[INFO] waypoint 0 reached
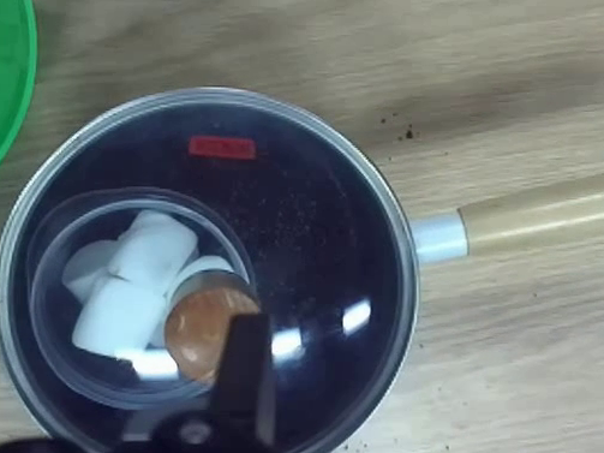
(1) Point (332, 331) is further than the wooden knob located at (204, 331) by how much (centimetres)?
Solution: 6.5 centimeters
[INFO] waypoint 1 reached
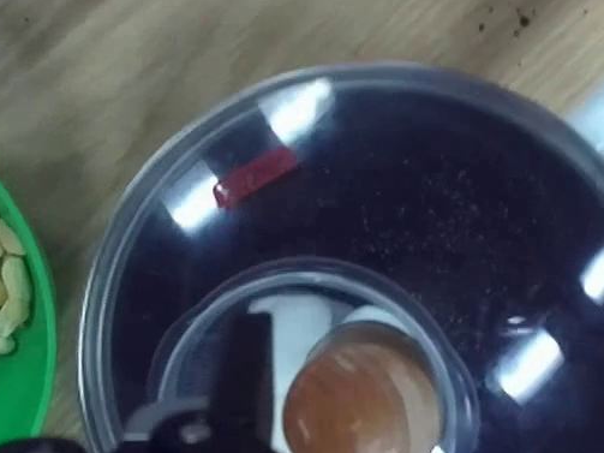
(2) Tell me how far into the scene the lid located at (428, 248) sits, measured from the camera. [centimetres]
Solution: 23.6 centimeters
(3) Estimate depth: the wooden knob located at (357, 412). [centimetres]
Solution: 17.9 centimeters
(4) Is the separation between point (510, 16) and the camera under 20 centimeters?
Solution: no
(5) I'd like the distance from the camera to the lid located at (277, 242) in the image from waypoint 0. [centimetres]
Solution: 35.3 centimeters
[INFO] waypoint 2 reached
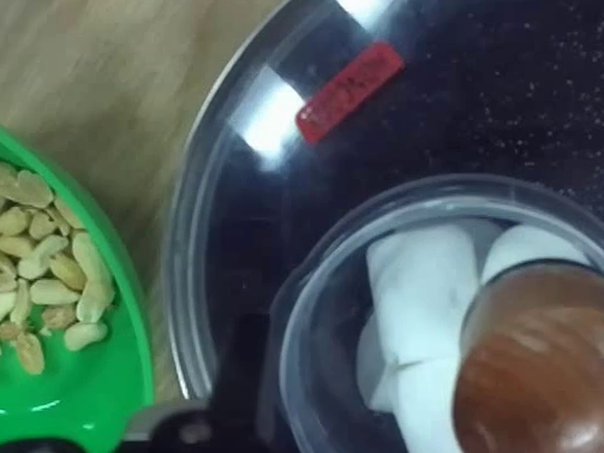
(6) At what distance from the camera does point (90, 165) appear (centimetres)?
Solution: 28.4 centimeters
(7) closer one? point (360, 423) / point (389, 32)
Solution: point (389, 32)
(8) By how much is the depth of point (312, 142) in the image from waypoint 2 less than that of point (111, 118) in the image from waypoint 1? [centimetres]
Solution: 15.2 centimeters
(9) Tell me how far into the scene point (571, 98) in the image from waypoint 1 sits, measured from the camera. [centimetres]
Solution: 30.5 centimeters
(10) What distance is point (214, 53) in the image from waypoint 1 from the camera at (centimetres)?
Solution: 32.2 centimeters
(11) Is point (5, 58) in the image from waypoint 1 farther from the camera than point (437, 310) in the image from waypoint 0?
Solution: no
